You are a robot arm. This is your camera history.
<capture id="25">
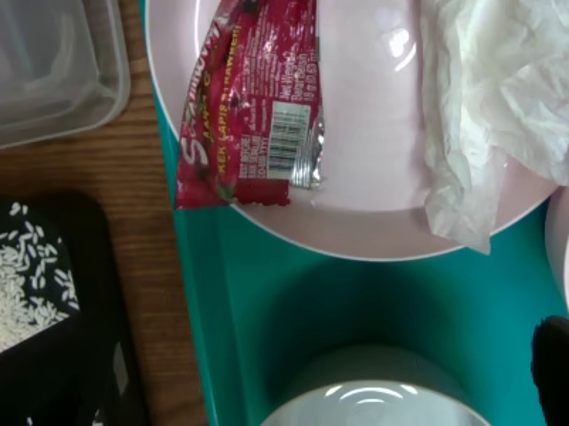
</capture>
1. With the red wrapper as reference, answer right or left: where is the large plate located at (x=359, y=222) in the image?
right
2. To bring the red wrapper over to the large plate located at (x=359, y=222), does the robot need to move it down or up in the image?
down
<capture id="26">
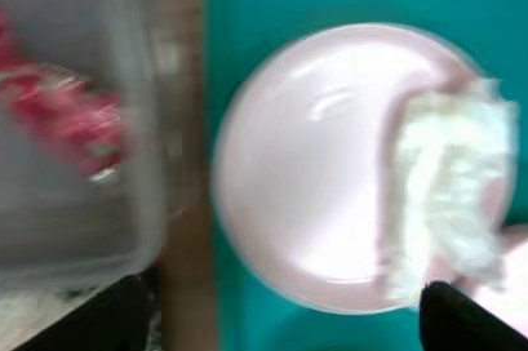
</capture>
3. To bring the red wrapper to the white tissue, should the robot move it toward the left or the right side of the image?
right
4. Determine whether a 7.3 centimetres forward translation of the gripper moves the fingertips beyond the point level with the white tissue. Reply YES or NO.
NO
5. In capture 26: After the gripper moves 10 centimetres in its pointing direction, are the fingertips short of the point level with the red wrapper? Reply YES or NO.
YES
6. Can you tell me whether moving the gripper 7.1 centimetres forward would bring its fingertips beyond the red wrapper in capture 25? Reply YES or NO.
NO
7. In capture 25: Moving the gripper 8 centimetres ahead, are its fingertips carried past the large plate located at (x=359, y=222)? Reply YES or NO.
NO
